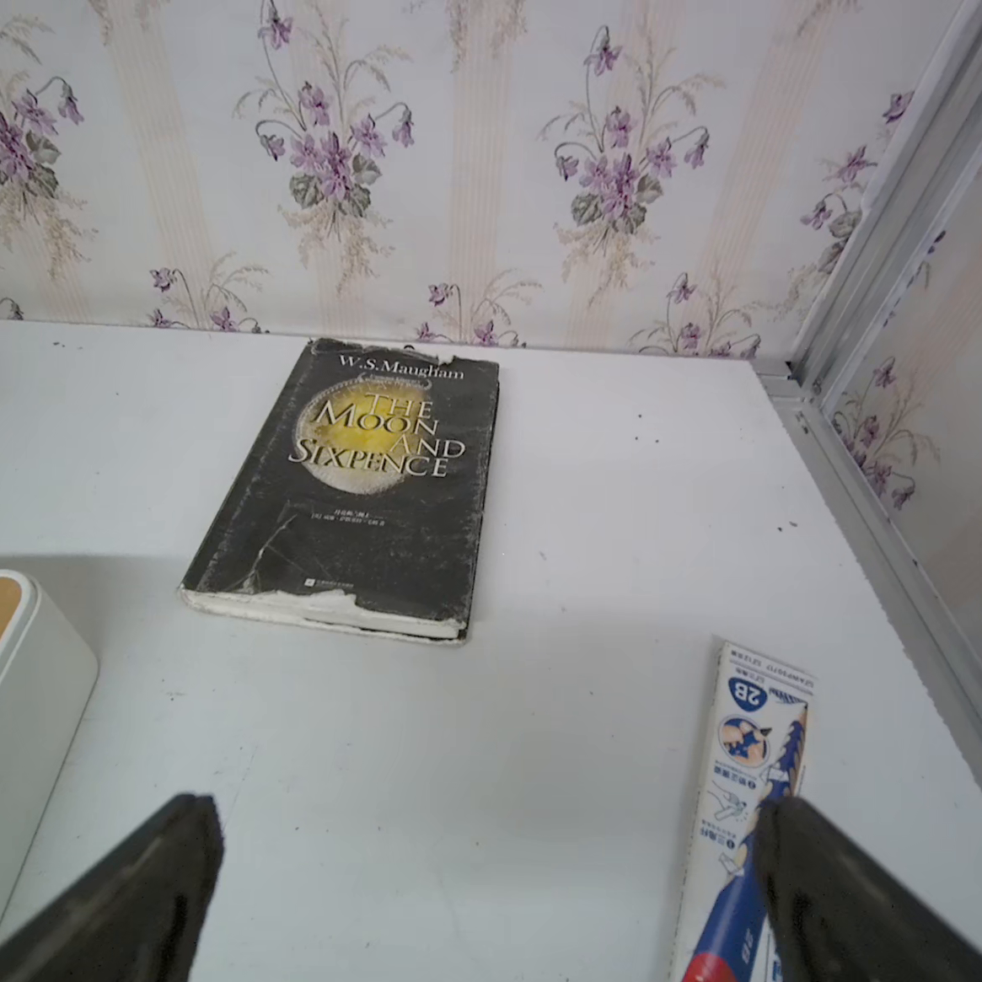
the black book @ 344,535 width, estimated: 15 cm
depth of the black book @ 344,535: 32 cm
